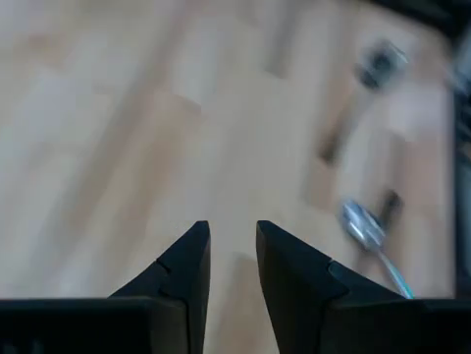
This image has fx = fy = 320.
**Tell me if the fingertips are on the left or right side of the spoon @ (x=359, y=221) as seen in the image.**
left

**Is the spoon @ (x=359, y=221) down or up from the handle @ (x=395, y=275) as it appears in the image?**
up

**Holding the camera still, in which sideways direction must the handle @ (x=395, y=275) be moved to be centred in the image?**
left

